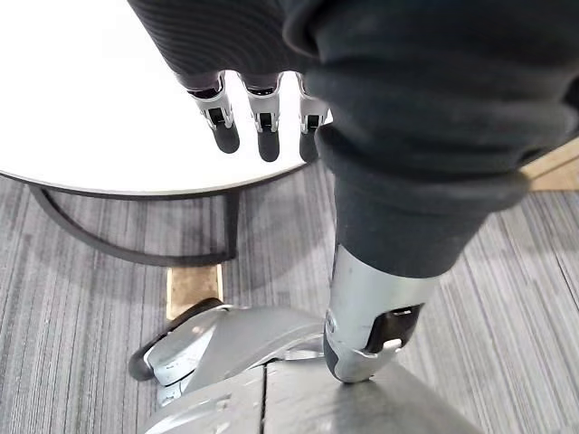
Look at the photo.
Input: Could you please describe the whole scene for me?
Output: Black and silver robotic parts fill much of the view, including several dark-tipped fingers near the top and smooth silver-grey parts at the bottom. A white tabletop with a curved dark edge and a dark frame underneath is at the upper left. The floor is grey with a streaked pattern, and there are some light brown, wood-like patches.
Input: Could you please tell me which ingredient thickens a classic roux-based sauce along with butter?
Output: Flour
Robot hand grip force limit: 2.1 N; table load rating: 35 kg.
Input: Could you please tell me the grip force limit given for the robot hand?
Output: 2.1 N
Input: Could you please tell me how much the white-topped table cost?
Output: I'm sorry, but the photo doesn't show what the table cost.
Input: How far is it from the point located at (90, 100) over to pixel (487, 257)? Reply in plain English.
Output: Roughly 0.904 m.
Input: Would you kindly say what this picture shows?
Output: It shows a close-up of a robot's black and silver hand parts above a grey streaked floor, with a rounded white tabletop beside them.
